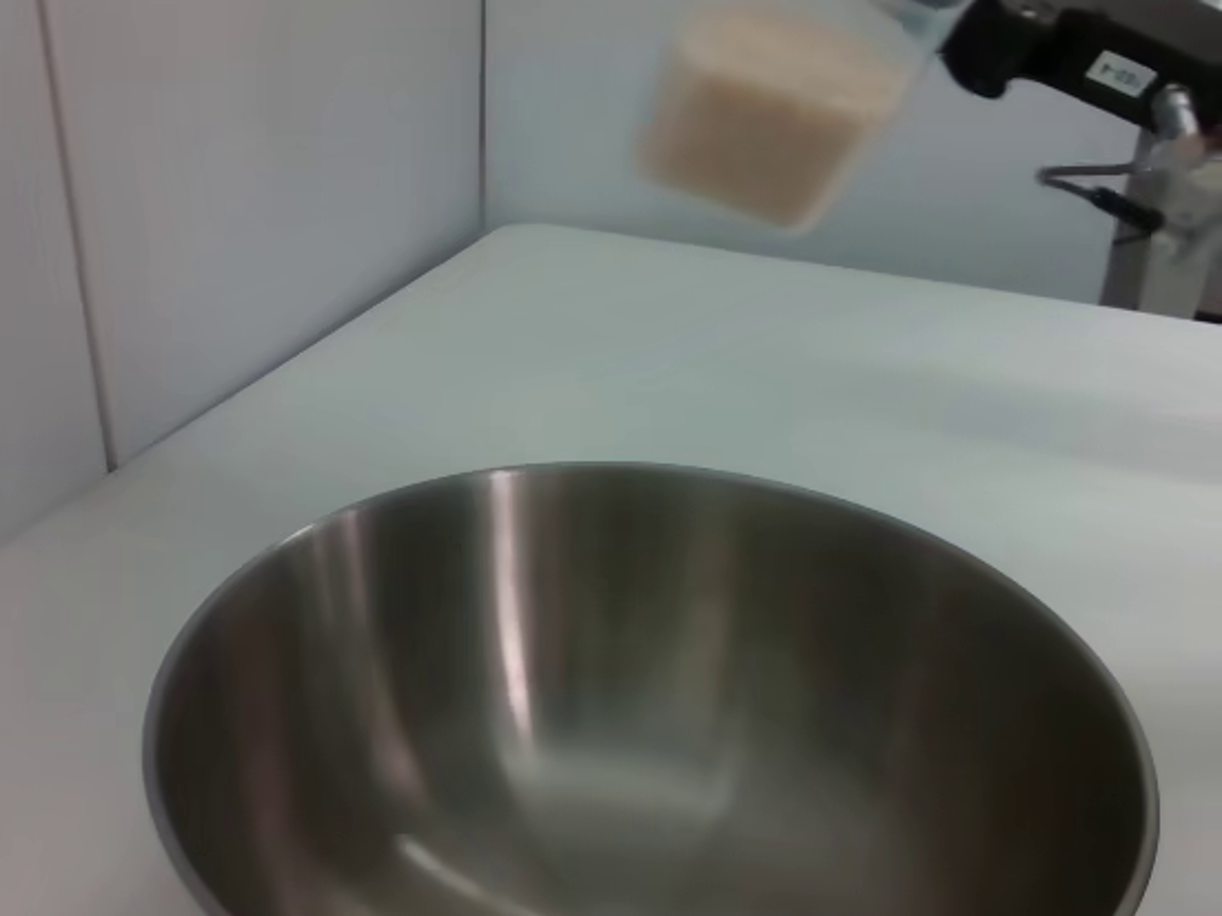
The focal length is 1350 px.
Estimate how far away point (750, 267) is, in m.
0.821
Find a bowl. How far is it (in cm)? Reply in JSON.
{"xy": [548, 757], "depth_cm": 41.1}
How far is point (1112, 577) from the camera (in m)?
0.519
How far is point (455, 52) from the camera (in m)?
0.810
